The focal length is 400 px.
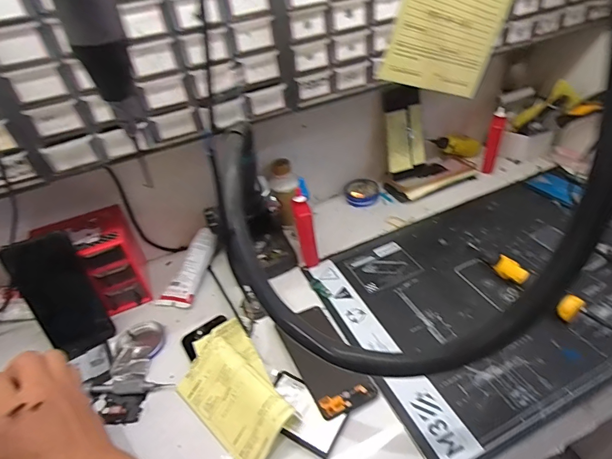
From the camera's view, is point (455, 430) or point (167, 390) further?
point (167, 390)

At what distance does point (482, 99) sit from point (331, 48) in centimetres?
44.2

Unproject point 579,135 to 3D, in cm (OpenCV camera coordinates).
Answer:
(50.9, -17.6, 74.0)

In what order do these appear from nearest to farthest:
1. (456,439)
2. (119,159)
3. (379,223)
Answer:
(456,439) < (119,159) < (379,223)

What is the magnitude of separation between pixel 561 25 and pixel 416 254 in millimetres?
421

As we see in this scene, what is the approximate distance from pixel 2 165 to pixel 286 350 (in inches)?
14.70

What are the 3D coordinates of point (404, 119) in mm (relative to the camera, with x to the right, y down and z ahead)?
(172, -194, 695)

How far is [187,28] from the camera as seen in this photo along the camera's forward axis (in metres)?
0.44

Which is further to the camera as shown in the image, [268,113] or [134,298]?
[134,298]

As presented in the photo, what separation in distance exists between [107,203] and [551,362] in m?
0.61

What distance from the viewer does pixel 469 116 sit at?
2.618 ft

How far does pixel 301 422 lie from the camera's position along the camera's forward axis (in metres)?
0.42

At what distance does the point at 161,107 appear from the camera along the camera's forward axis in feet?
1.43

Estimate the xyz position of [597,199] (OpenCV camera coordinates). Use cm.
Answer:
(13.9, -1.4, 19.0)

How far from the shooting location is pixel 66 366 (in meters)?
0.37

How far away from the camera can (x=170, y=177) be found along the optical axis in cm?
63.6

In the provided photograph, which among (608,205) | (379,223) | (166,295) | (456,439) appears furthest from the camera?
(379,223)

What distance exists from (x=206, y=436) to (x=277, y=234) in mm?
299

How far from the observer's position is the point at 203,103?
0.45 meters

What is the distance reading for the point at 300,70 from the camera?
1.570 feet

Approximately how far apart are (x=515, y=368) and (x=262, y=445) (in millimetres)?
292

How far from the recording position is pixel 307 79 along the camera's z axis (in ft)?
1.60

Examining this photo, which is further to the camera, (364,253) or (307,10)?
(364,253)
